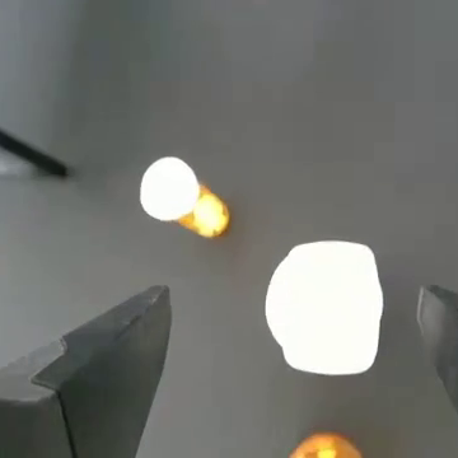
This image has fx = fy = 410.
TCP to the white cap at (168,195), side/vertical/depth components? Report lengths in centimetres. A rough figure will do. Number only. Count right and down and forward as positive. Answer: -5, -1, 9
